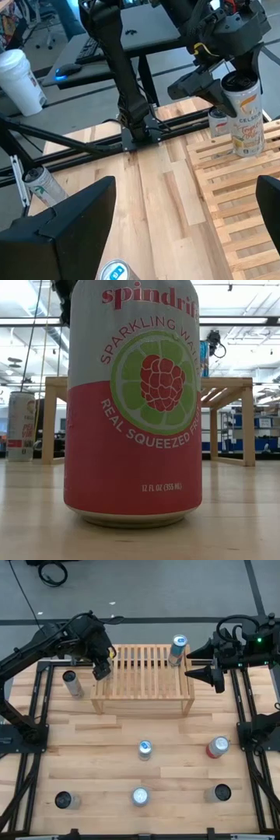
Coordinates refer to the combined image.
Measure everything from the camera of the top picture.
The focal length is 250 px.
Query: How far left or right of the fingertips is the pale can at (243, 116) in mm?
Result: right: 114 millimetres
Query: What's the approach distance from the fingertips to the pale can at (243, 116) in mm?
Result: approximately 289 millimetres
